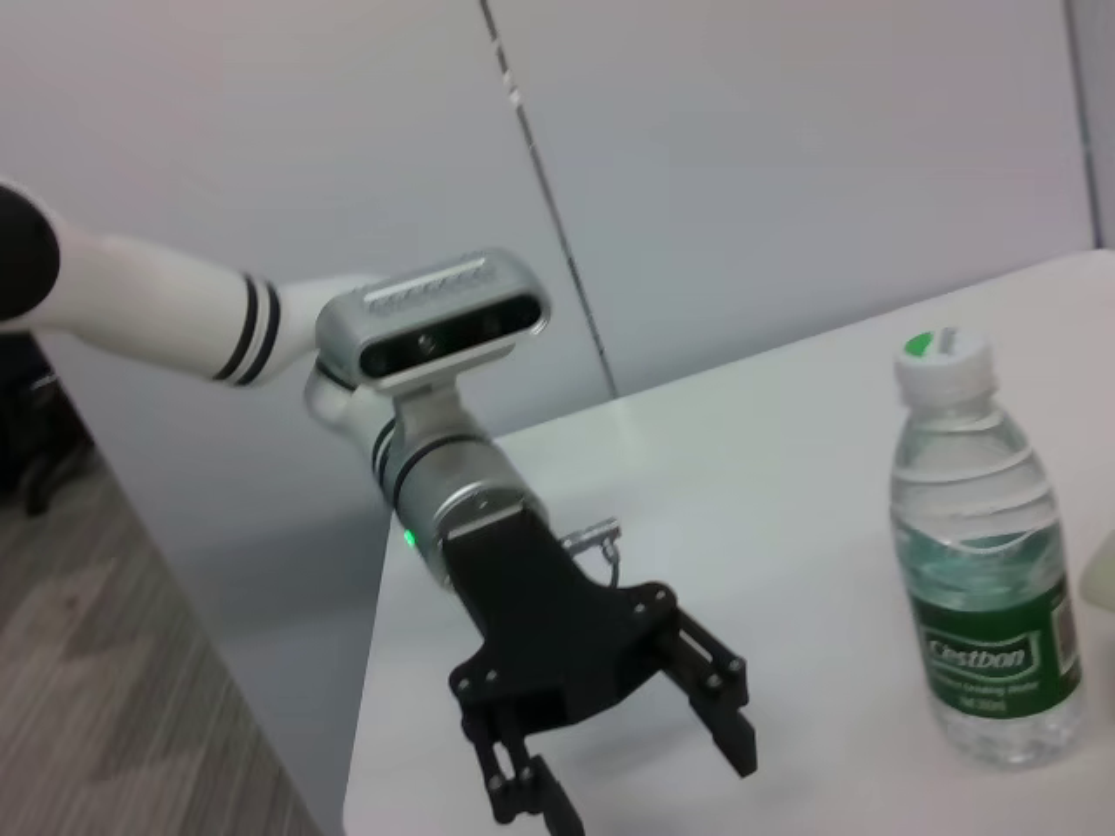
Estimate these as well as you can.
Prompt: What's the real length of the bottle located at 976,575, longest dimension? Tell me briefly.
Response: Looks like 17.9 centimeters.

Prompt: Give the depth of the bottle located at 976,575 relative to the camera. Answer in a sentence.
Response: The bottle located at 976,575 sits about 38.4 centimeters away.

